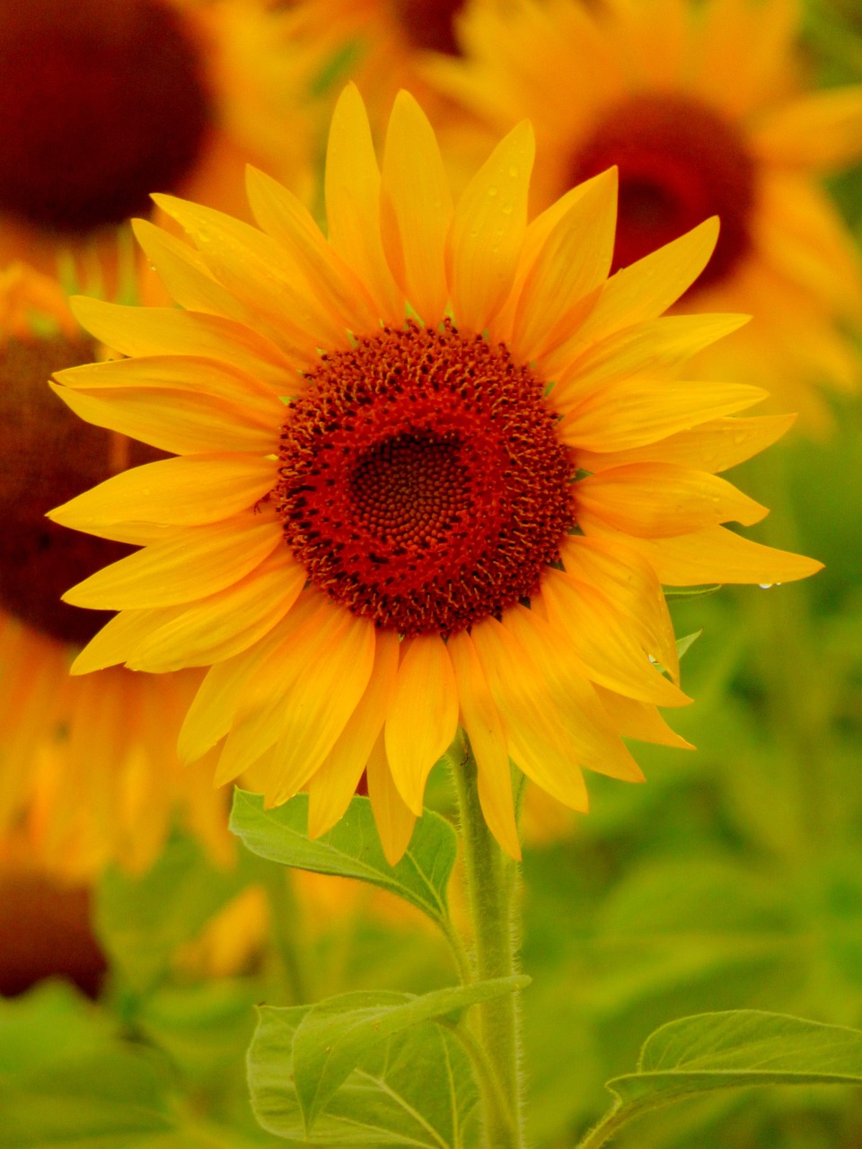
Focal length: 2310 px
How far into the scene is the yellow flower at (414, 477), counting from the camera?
I'd estimate 52.5 centimetres.
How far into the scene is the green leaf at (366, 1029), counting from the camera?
I'd estimate 43.2 centimetres.
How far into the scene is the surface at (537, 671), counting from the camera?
I'd estimate 48.1 centimetres.
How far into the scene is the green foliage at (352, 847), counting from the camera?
I'd estimate 48.7 centimetres.
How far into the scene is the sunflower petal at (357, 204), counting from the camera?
I'd estimate 48.9 centimetres.
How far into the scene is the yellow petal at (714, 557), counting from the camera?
I'd estimate 46.7 centimetres.
